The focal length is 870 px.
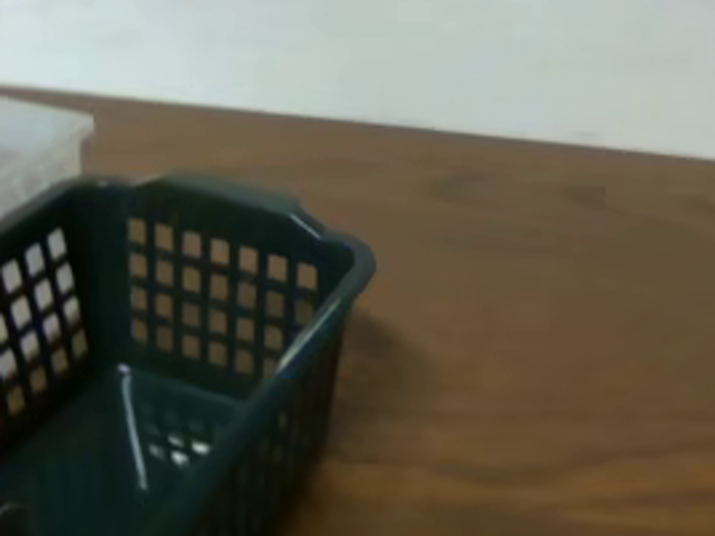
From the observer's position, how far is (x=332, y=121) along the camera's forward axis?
615 mm

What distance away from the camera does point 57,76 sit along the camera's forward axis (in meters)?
0.626

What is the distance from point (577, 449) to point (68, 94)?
448mm

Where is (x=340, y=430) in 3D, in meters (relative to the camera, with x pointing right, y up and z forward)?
(-0.006, -0.066, 0.355)

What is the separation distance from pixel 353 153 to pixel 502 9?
0.137 meters

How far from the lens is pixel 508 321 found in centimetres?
42.4

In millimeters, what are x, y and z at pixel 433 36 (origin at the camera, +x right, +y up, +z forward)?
(52, 156, 577)

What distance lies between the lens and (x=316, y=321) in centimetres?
27.5

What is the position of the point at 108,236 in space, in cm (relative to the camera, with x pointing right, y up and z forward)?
(-9.5, 1.2, 34.1)

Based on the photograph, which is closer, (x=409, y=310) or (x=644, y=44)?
(x=409, y=310)

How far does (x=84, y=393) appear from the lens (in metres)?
0.361

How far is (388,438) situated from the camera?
35.2 centimetres

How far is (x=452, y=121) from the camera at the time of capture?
609mm

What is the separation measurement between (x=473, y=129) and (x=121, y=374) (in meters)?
0.332

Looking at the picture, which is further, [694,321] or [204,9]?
[204,9]

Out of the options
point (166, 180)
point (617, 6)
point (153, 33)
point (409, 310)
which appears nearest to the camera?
point (166, 180)

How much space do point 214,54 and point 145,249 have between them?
300mm

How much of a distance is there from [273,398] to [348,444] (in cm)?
10.0

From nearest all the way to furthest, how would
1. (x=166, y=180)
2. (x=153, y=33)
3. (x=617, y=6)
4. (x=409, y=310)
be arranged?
1. (x=166, y=180)
2. (x=409, y=310)
3. (x=617, y=6)
4. (x=153, y=33)

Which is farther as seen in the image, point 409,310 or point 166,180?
point 409,310

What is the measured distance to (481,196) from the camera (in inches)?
20.99

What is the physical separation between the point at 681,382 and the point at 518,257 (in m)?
0.121

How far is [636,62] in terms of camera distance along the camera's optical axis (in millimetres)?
570
